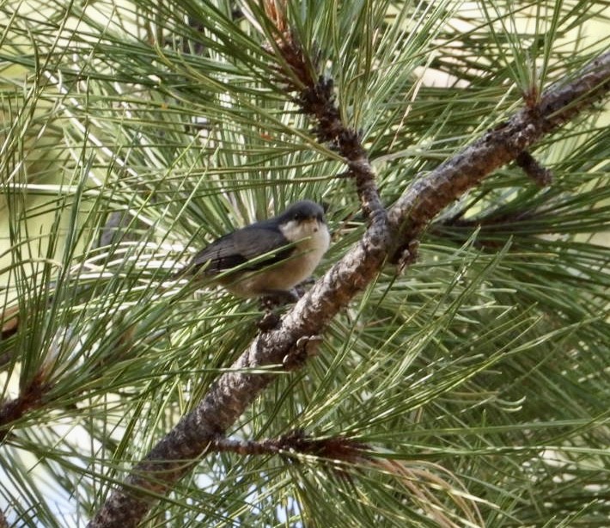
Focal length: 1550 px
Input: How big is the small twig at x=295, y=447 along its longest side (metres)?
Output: 0.074 m
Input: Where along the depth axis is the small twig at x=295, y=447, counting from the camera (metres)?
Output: 0.739 m
